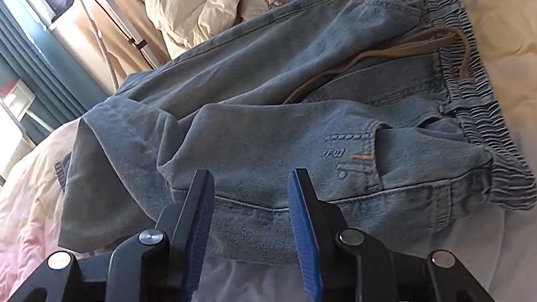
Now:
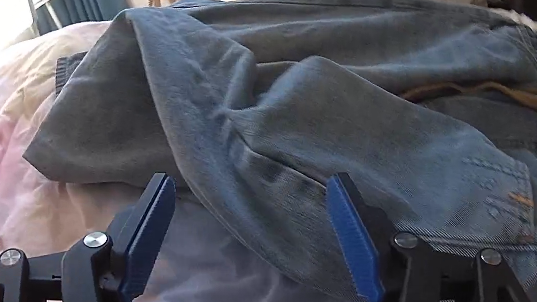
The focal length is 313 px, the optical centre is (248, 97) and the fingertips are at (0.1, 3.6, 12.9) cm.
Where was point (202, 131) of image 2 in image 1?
[151, 185]
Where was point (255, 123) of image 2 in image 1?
[170, 171]
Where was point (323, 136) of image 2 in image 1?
[216, 162]
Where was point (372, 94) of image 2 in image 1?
[252, 114]
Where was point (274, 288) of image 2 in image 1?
[234, 269]
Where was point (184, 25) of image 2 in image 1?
[125, 110]
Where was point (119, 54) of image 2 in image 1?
[90, 150]
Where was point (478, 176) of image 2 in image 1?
[332, 149]
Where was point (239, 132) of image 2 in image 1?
[166, 179]
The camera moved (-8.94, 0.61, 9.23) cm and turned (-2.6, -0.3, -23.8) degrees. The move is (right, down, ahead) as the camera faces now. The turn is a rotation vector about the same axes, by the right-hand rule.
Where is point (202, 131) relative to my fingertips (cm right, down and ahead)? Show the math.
Match in image 1: (151, 185)
Lens distortion: too large to triangulate
Depth ≈ 19.6 cm
Right of the camera = (x - centre x) · depth / focal length = (202 - 248) · 19.6 / 313 = -2.9 cm
Down from the camera = (y - centre y) · depth / focal length = (131 - 97) · 19.6 / 313 = 2.1 cm
Offset = (right, down, depth) - fingertips = (-2.9, 2.1, 19.6) - (0.1, 3.6, 12.9) = (-3.0, -1.5, 6.7) cm
Between the fingers? no
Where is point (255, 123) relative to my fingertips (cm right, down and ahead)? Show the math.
Match in image 1: (170, 171)
Lens distortion: small
Without the rotation = (170, 171) rotated by (2.6, 0.3, 23.8) degrees = (152, 120)
Parallax in x = 152 - 255 = -103 px
Pixels from centre = 152 - 248 = -96 px
Depth = (focal length · move right - pixels from centre · move ahead) / parallax = (313 · (-8.94) - (-96) · 9.23) / (-103) = (-2798.22 - (-886.08)) / (-103) = -1912.14 / (-103) = 18.6 cm
Right of the camera = (x - centre x) · depth / focal length = (255 - 248) · 18.6 / 313 = 0.4 cm
Down from the camera = (y - centre y) · depth / focal length = (123 - 97) · 18.6 / 313 = 1.5 cm
Offset = (right, down, depth) - fingertips = (0.4, 1.5, 18.6) - (0.1, 3.6, 12.9) = (0.3, -2.1, 5.7) cm
Between the fingers? no
